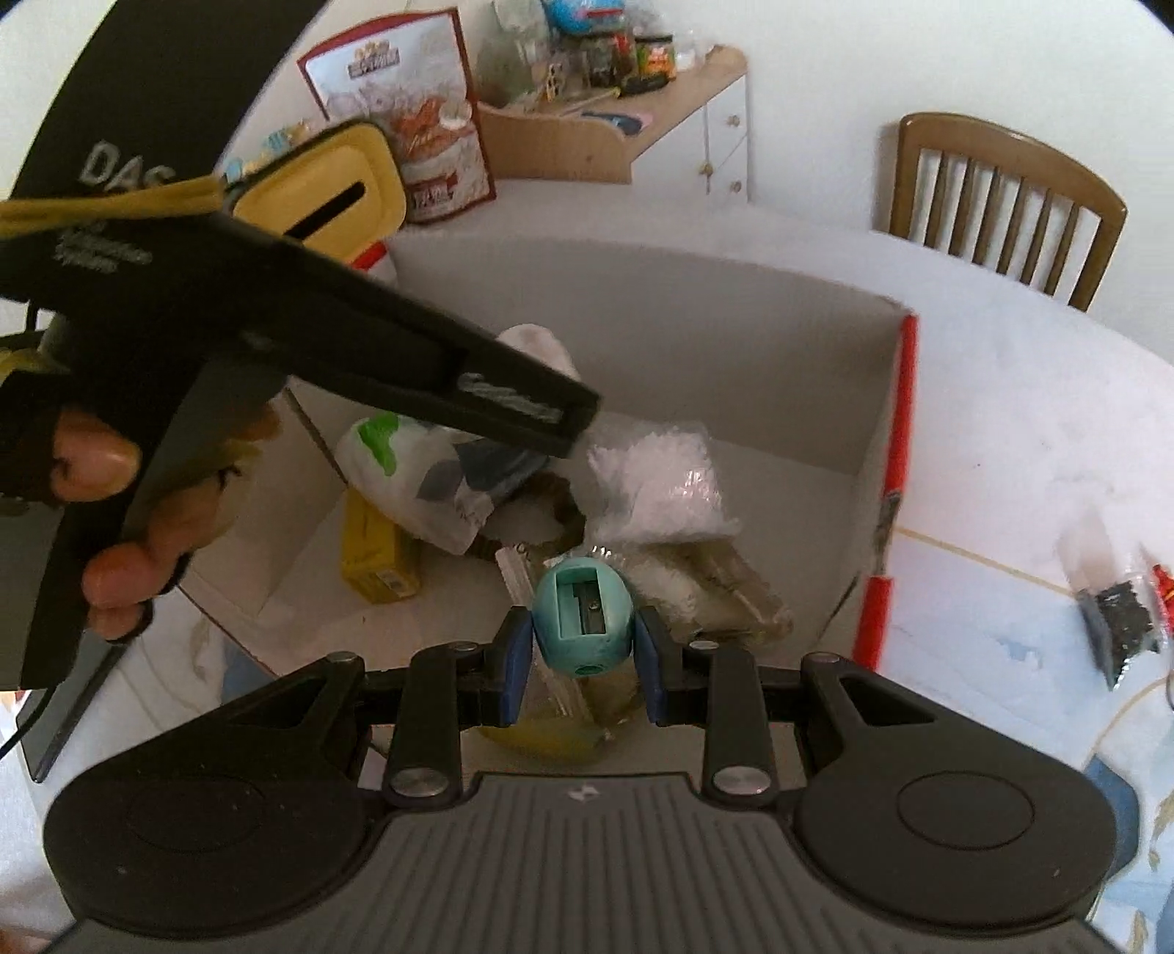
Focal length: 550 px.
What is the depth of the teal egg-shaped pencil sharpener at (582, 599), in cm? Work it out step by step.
Actual size ≈ 2.9 cm
Opposite edges: (582, 558), (582, 676)
Size in the image = 676 - 558 = 118 px
Distance from the camera = focal length * actual size / size in the image = 550 * 2.9 / 118 = 13.5 cm
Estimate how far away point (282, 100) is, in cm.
44.7
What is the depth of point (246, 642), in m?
0.258
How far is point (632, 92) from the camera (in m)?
0.648
